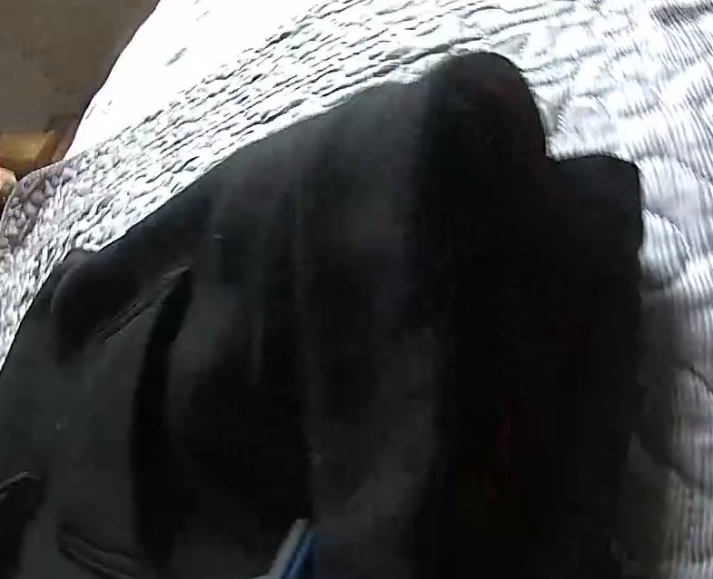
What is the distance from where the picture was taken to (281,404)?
0.374ft

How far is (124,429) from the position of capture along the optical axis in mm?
147

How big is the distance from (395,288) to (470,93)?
36 millimetres

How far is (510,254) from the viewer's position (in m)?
0.088

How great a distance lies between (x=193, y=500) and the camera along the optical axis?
13.8cm

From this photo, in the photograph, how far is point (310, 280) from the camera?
9.3 centimetres

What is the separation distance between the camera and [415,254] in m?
0.079

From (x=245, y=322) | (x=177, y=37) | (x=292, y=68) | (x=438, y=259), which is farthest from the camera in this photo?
(x=177, y=37)

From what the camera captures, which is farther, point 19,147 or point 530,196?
point 19,147

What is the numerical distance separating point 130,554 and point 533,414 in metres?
0.125

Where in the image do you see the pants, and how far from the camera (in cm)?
[375,312], 8.4 cm

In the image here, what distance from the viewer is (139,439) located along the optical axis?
143mm

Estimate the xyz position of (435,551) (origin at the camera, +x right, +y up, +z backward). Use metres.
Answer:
(0.011, -0.037, -0.073)

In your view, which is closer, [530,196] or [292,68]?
[530,196]

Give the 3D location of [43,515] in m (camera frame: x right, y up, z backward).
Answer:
(-0.133, -0.083, -0.190)

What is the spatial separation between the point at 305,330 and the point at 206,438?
0.172ft

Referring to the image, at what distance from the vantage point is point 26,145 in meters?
2.068

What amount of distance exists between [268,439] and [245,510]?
23 mm
